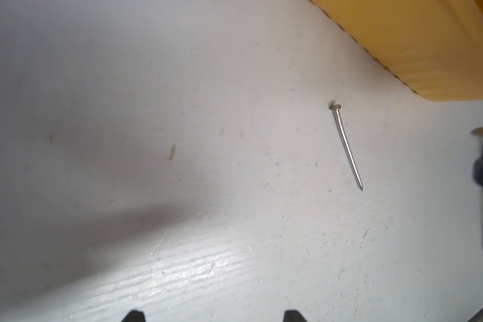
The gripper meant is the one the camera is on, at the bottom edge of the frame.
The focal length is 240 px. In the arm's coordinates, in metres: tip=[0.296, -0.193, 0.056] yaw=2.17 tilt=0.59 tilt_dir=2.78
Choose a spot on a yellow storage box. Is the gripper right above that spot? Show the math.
Yellow storage box: pixel (464, 37)
Going straight down, the gripper lands at: (180, 272)
Error right in the image ~ 0.131 m
Error up in the image ~ 0.117 m
Image right, in the arm's axes = (cos(yaw), sin(yaw)) = (cos(2.17), sin(2.17)) = (-0.564, 0.826)
Image up, in the arm's axes = (-sin(yaw), cos(yaw)) = (-0.826, -0.564)
Move = error right * image right + error up * image up = 0.131 * (-0.564, 0.826) + 0.117 * (-0.826, -0.564) = (-0.171, 0.042) m
New position = tip + move = (0.296, -0.193) + (-0.171, 0.042) = (0.125, -0.151) m
Distance to move = sqrt((-0.171)**2 + 0.042**2) = 0.176 m
Lined up (within 0.02 m)? 0.176 >= 0.02, so no
